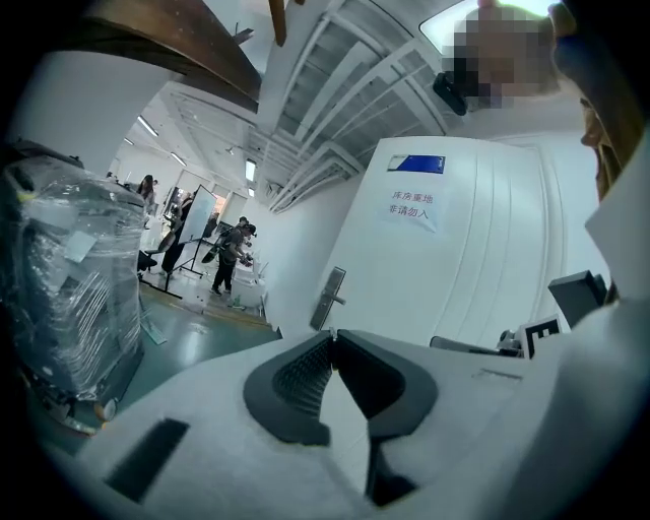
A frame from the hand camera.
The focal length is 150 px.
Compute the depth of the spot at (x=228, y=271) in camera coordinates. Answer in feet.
8.6

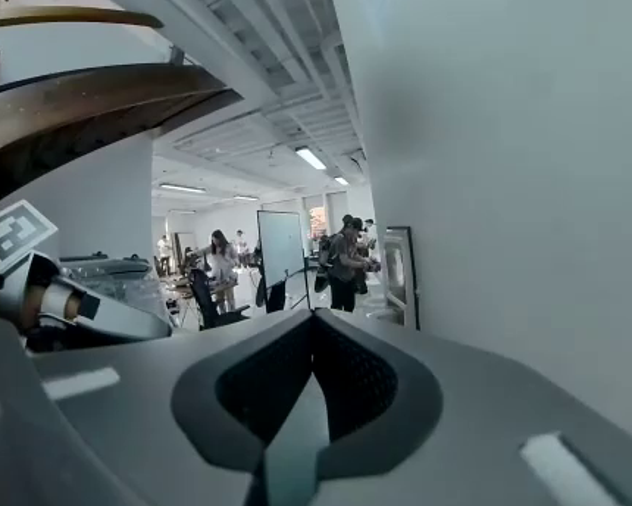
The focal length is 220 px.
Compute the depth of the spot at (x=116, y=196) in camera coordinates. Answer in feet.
5.4

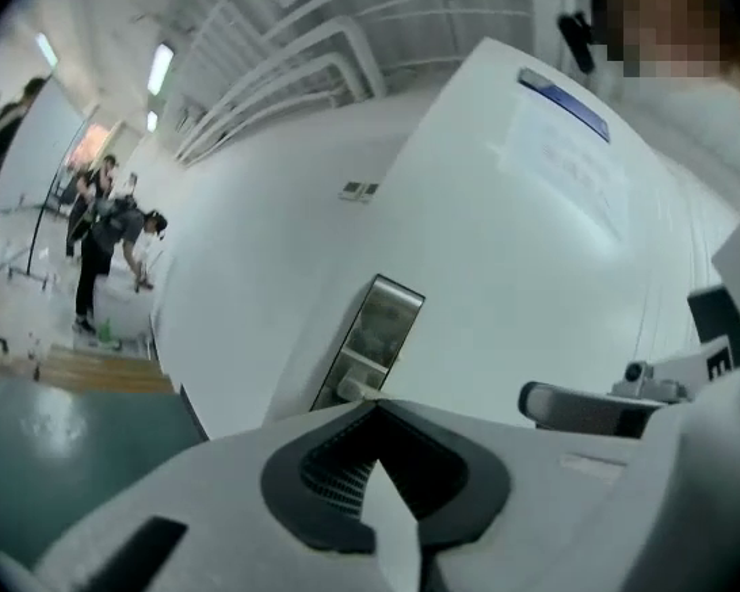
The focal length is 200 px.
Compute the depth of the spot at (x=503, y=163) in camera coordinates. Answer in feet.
0.9

